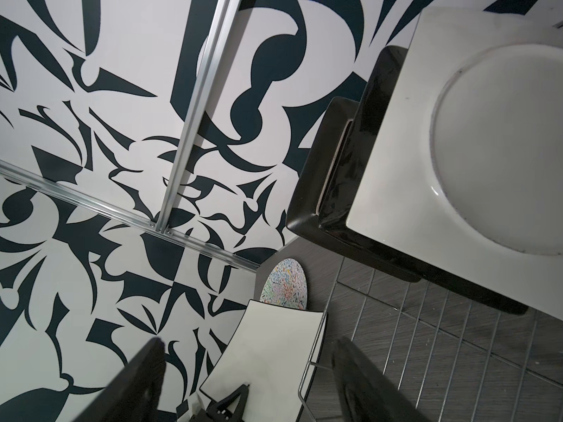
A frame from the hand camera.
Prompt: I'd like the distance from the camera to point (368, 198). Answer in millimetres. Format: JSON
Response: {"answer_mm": 215}

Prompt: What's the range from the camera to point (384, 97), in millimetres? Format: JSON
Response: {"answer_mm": 270}

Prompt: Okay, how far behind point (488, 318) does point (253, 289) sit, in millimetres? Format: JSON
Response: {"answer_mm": 635}

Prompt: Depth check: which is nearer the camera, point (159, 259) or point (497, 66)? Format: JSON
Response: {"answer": "point (497, 66)"}

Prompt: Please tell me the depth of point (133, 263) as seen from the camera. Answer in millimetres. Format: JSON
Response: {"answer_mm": 734}

